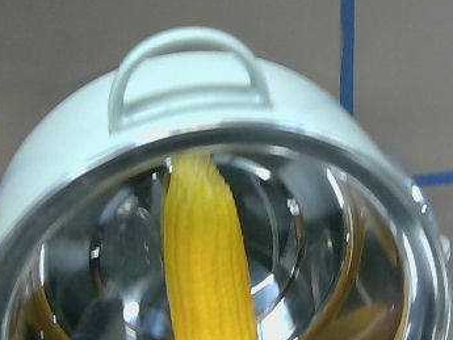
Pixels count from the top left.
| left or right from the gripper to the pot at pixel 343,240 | Right |
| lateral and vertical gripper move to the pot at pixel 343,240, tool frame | Right 3.9cm, down 5.4cm |
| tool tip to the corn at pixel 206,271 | 17.3cm |
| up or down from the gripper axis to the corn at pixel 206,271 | Down |
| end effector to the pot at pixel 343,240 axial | 20.3cm |
